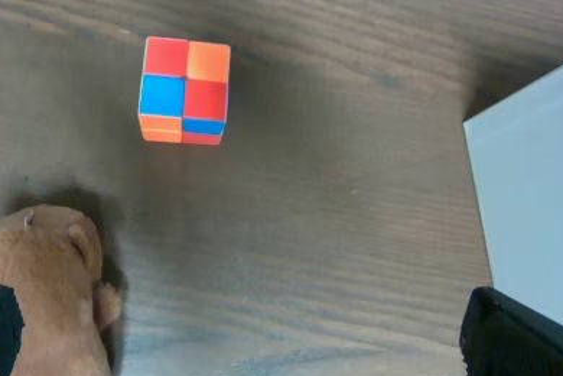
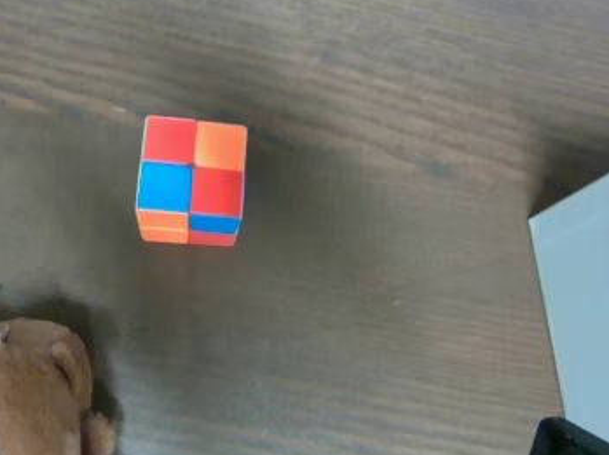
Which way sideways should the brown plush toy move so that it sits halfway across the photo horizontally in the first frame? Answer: right
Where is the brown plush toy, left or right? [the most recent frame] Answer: left
